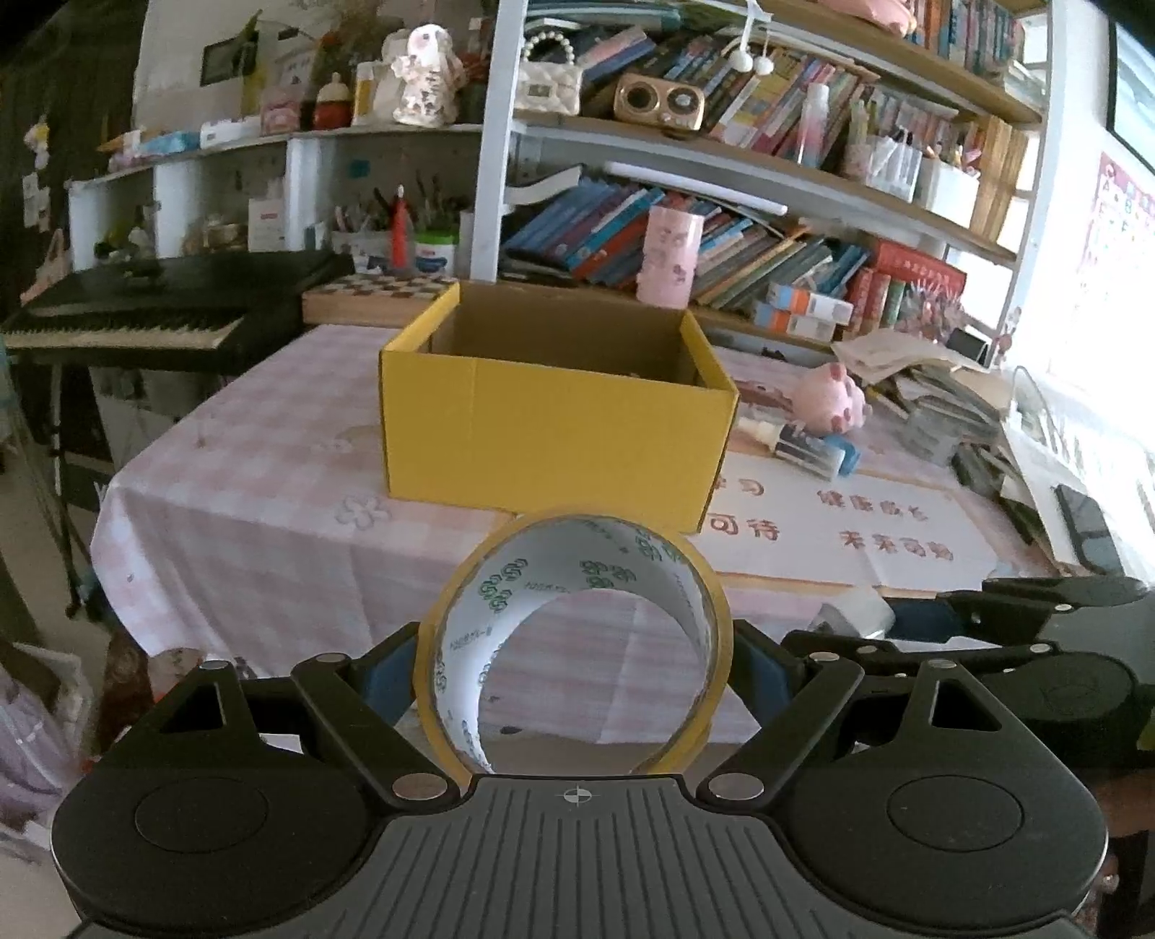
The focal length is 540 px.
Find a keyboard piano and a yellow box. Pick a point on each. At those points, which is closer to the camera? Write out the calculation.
Keyboard piano: at (218, 314), depth: about 66.8 cm
Yellow box: at (523, 399), depth: about 34.4 cm
Compare the depths: 34.4 < 66.8
Closer: yellow box
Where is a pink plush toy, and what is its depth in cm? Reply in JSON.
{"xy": [828, 402], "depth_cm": 56.0}
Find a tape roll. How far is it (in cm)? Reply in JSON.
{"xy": [543, 555], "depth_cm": 15.0}
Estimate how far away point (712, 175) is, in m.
0.847
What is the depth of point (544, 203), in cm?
83.7
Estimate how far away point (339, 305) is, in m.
0.692
